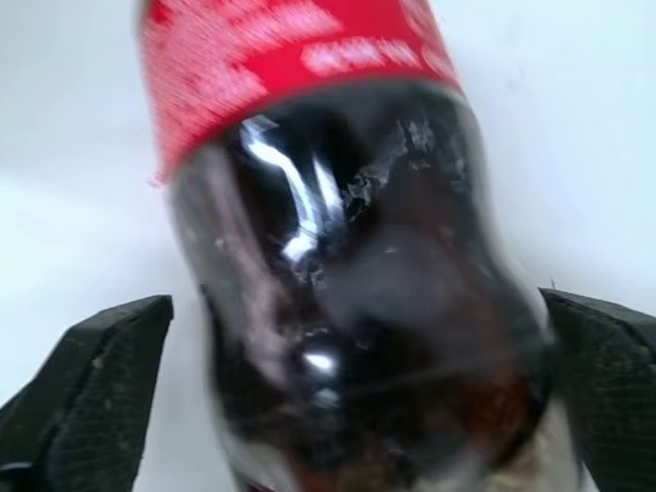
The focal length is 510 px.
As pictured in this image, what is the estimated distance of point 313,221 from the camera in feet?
0.246

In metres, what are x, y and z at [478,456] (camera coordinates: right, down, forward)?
(0.021, 0.030, 0.072)

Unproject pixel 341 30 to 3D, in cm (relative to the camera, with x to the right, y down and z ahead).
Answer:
(0.2, -3.5, 8.4)

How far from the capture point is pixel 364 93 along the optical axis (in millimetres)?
79

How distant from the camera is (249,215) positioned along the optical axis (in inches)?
3.02

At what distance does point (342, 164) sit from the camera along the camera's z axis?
7.5 cm

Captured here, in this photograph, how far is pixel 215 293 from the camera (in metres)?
0.081

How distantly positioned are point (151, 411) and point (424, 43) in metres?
0.079

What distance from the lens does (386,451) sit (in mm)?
69

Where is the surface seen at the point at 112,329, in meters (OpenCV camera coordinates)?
(-0.033, 0.013, 0.076)

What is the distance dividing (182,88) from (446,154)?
0.046 m

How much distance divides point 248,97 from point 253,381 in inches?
1.76

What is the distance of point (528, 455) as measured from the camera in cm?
7.6

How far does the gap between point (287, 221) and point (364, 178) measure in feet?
0.042

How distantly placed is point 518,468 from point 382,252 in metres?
0.037

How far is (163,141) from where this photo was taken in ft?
0.290

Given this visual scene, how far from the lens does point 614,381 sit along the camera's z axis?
7.7 cm
